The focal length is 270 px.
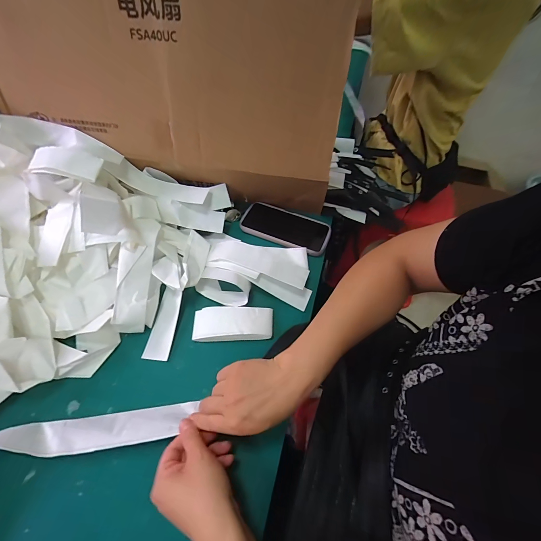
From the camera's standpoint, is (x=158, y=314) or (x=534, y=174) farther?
(x=534, y=174)

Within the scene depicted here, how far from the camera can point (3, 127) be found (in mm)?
476

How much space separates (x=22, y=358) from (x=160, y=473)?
0.248 meters

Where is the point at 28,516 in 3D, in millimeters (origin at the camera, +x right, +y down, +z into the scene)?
(-262, 266, 296)

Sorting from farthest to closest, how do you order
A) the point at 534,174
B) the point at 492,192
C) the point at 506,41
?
the point at 534,174
the point at 492,192
the point at 506,41

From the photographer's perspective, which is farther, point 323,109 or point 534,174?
point 534,174

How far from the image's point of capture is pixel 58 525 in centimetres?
29.5

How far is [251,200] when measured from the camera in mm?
572

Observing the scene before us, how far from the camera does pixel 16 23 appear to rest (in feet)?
1.376

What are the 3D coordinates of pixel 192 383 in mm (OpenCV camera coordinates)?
(-108, 156, 377)

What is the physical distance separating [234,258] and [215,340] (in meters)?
0.135

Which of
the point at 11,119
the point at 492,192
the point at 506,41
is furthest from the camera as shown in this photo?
the point at 492,192

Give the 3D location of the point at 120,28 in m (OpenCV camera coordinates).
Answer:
(-0.221, -0.358, 0.404)

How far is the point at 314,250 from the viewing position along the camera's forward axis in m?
0.504

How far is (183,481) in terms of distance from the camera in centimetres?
26.8

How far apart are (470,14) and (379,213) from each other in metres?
0.370

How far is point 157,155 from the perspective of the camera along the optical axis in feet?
1.644

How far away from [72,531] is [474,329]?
453 millimetres

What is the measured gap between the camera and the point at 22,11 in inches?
16.12

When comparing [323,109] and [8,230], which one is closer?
[8,230]

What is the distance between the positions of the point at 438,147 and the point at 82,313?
915 mm

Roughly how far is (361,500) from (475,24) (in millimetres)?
831

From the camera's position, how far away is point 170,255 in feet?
1.495
